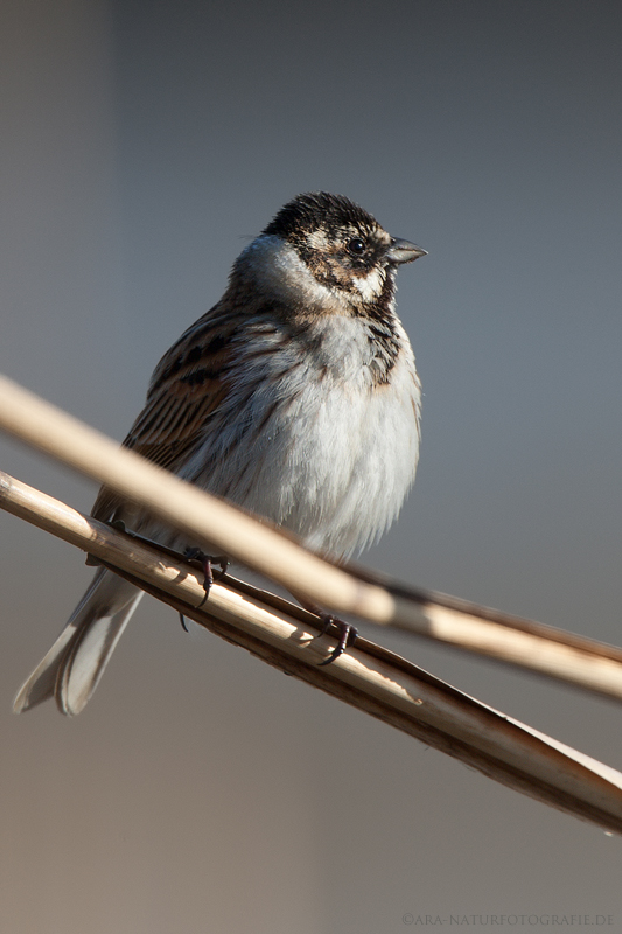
In this image, the depth of the small perching bird near <270, 412> is roughly 28 cm.
The depth of the surface at <299, 472> minus the depth of the surface at <215, 604> comes out to 11 cm.
The distance of the surface at <191, 446> from the surface at <299, 472> is about 3 cm.
The surface at <528, 740> sits 17 cm from the camera.
In this image, the depth of the surface at <191, 446> is roughly 30 cm.
